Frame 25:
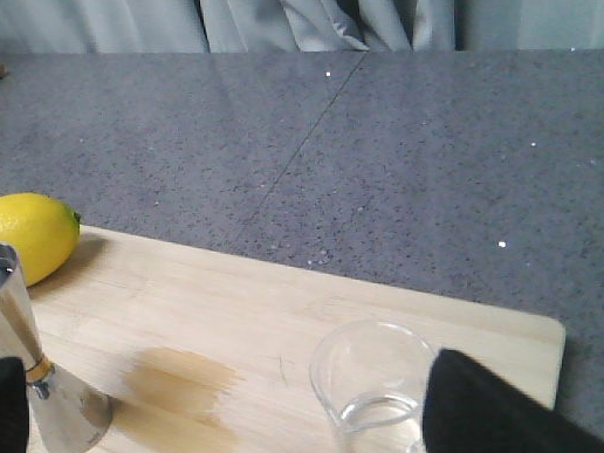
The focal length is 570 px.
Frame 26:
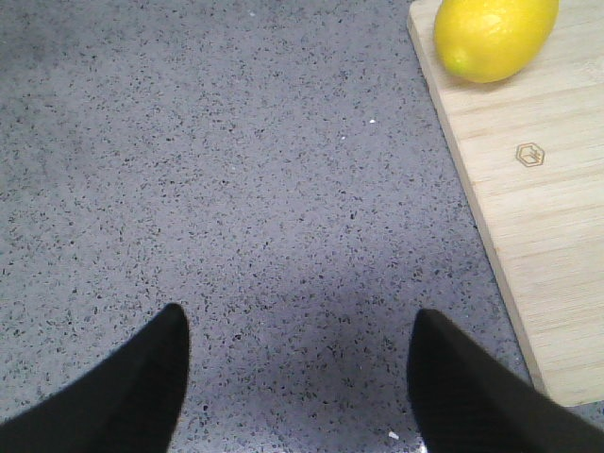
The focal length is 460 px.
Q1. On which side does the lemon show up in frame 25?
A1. left

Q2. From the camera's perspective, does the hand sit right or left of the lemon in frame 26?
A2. left

